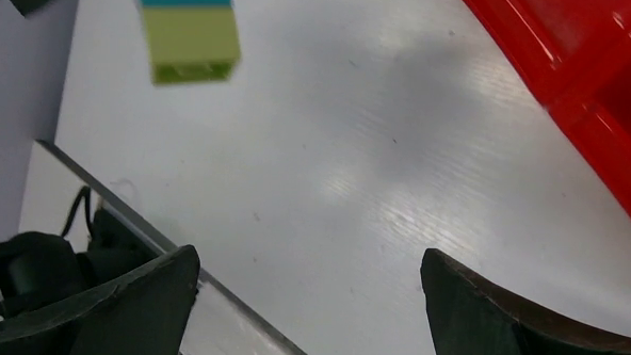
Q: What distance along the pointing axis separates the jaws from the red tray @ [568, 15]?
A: 16.2 cm
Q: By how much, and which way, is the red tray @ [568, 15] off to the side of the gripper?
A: Right 14.8 cm
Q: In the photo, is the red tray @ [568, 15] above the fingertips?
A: Yes
